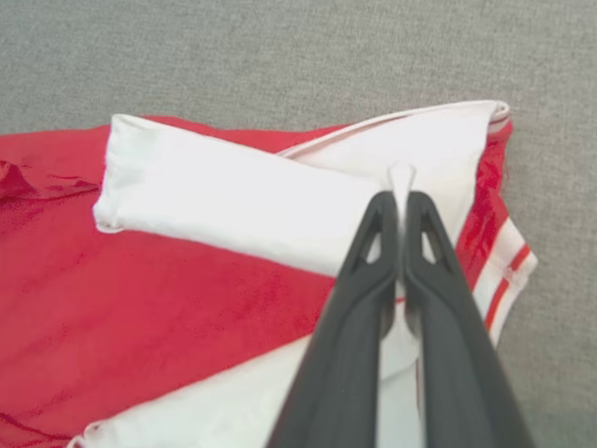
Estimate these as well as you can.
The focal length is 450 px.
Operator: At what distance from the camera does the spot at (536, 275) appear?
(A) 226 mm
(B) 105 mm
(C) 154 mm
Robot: C
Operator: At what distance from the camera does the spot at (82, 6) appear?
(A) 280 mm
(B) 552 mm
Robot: A
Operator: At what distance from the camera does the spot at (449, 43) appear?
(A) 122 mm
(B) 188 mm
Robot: B
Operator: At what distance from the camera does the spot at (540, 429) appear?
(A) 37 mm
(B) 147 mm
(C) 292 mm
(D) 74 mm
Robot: B
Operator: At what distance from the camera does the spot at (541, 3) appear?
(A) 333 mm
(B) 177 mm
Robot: B
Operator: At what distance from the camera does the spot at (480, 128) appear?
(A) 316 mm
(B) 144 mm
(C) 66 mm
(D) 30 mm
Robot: B
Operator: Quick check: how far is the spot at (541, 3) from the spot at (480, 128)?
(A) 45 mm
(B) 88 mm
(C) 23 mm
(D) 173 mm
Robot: B
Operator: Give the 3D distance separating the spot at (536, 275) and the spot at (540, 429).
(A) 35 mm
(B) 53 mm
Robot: B
